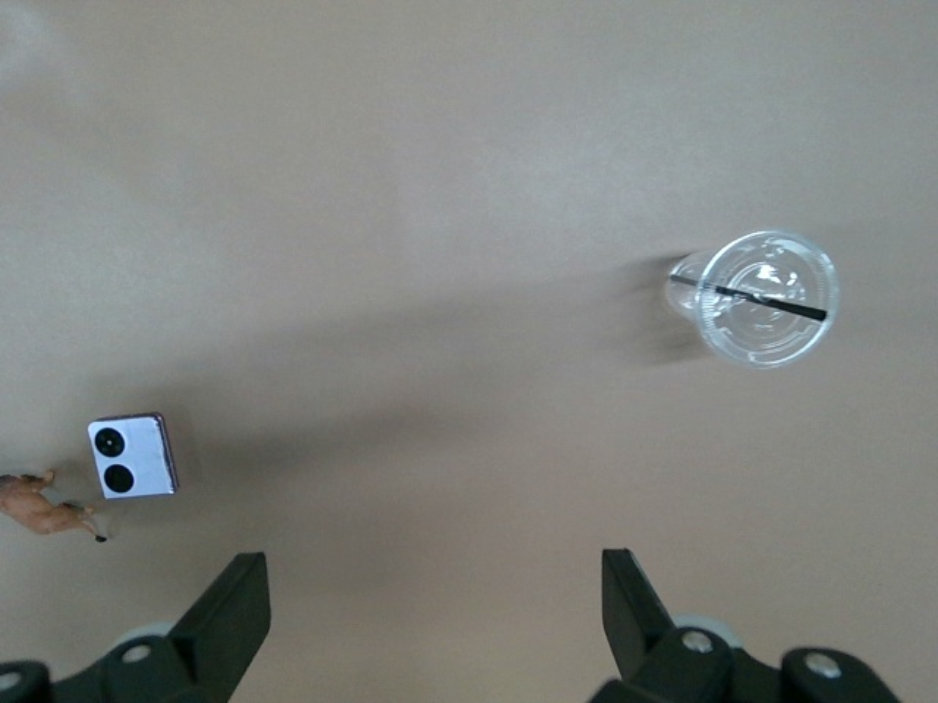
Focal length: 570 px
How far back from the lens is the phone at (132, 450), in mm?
It's 575 millimeters away.
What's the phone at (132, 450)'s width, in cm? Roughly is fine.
Roughly 8 centimeters.
